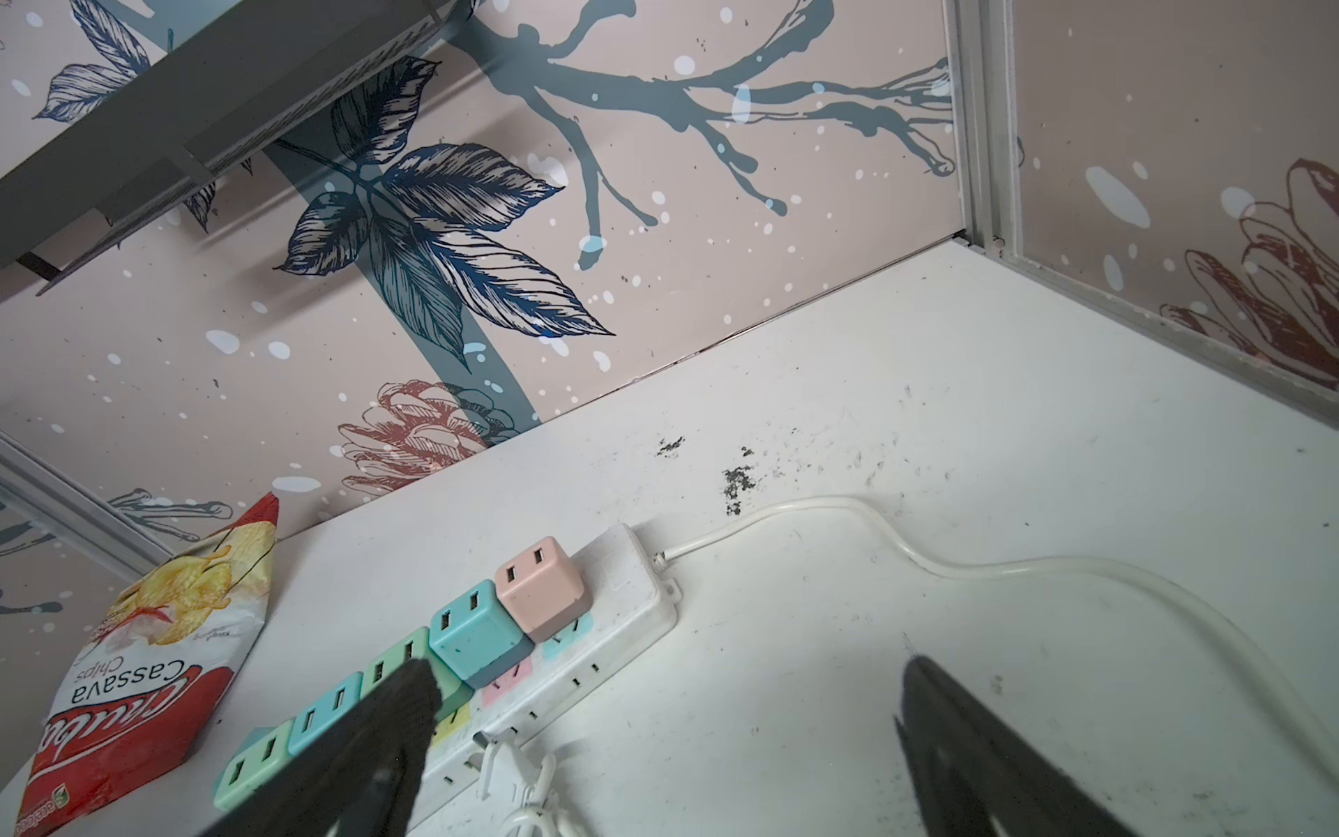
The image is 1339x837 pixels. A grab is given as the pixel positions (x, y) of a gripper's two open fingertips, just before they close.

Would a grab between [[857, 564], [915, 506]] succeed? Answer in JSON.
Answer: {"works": true}

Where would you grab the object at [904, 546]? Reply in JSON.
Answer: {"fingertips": [[855, 538], [896, 507]]}

